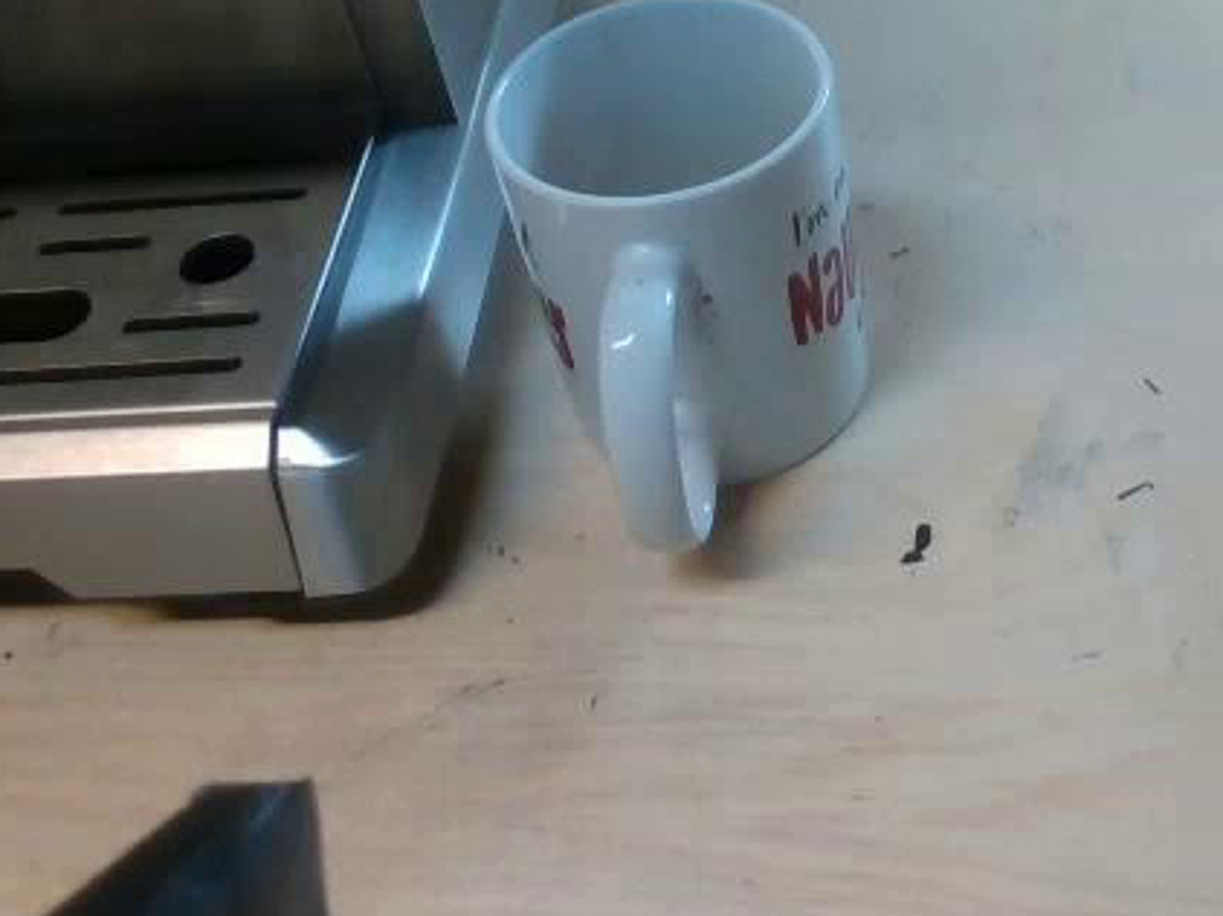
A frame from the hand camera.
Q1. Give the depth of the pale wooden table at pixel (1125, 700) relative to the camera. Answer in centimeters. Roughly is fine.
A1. 40 cm

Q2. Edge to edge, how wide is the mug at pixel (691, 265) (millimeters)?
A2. 76 mm

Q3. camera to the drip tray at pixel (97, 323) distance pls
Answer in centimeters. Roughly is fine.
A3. 44 cm

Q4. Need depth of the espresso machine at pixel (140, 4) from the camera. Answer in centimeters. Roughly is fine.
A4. 46 cm

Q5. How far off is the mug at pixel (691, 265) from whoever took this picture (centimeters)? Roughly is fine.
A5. 40 cm

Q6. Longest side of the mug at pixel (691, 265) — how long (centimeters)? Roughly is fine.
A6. 12 cm

